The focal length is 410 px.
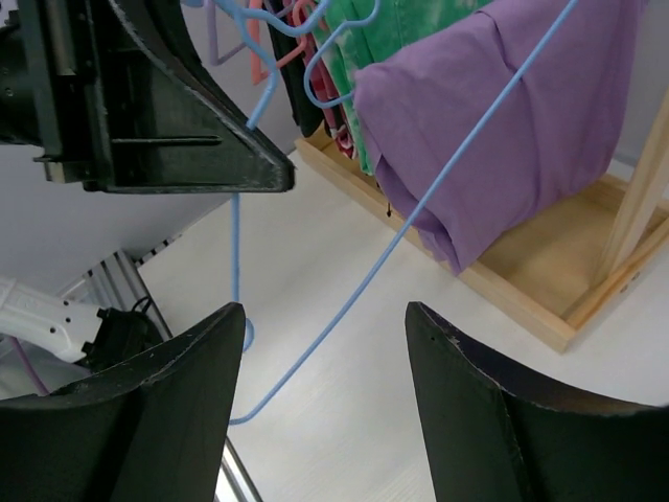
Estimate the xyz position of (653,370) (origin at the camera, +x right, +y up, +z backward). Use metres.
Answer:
(0.362, -0.132, -0.458)

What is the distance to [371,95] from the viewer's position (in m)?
0.296

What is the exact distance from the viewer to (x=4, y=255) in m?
0.699

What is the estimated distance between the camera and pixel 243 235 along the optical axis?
2.473ft

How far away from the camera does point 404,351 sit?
1.801ft

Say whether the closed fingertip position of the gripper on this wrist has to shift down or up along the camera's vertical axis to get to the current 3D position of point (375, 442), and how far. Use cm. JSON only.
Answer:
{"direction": "down", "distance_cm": 20.8}

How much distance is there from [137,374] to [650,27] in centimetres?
68.9

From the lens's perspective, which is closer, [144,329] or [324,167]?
[144,329]

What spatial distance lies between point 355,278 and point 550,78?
37.7 cm

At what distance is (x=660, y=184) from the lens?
0.359 meters

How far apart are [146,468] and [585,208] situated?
66.1cm

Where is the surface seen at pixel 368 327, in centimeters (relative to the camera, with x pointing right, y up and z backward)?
(4.8, -10.4, -58.2)

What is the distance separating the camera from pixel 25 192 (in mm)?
663

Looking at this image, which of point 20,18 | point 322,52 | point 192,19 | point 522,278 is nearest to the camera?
point 20,18

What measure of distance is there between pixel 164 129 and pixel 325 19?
20.5 centimetres

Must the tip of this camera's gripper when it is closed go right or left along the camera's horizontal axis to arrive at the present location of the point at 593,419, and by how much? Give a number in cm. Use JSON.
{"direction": "right", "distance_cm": 3.2}

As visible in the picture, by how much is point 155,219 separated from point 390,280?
511mm

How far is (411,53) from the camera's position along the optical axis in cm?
30.5

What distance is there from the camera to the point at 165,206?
0.830 m

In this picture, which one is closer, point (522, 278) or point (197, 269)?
point (522, 278)

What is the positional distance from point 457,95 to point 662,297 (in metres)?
0.396

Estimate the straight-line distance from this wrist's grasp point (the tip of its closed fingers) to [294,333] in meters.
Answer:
0.475

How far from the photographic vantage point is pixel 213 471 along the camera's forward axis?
0.110m

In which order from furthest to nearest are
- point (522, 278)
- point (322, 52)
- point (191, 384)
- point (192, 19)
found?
1. point (192, 19)
2. point (522, 278)
3. point (322, 52)
4. point (191, 384)

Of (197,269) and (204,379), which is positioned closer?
(204,379)

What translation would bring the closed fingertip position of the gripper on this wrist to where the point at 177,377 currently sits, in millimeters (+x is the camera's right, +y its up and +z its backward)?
(-28, -5, 66)

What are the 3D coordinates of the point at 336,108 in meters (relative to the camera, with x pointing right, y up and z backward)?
(0.002, 0.182, -0.508)
